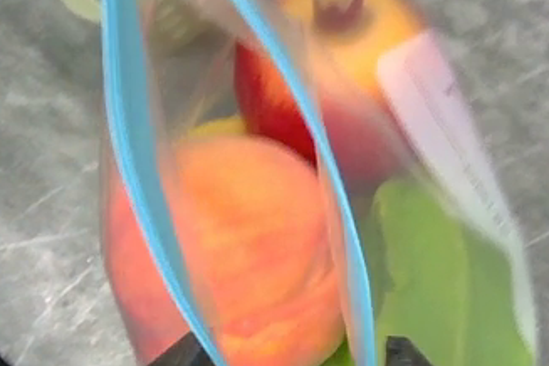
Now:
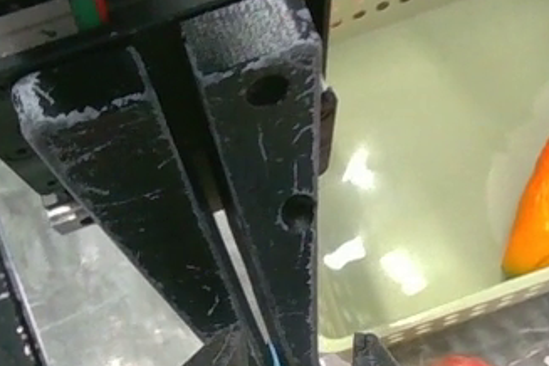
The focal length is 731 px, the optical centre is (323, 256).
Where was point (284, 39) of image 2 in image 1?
moved
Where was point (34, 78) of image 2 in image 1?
moved
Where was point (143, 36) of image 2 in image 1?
moved
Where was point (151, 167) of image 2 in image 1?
moved
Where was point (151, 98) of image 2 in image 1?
moved
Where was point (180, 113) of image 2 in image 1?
moved
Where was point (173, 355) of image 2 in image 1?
out of view
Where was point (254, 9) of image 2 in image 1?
out of view
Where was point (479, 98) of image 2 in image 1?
out of view
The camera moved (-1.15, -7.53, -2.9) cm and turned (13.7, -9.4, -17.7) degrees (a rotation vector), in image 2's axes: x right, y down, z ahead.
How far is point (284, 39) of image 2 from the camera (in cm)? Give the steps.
Match in image 1: it moved, so can't triangulate
Depth by eye ~ 11.8 cm
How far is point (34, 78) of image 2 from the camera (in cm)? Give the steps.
Match in image 1: it moved, so can't triangulate
Depth by eye ~ 11.6 cm
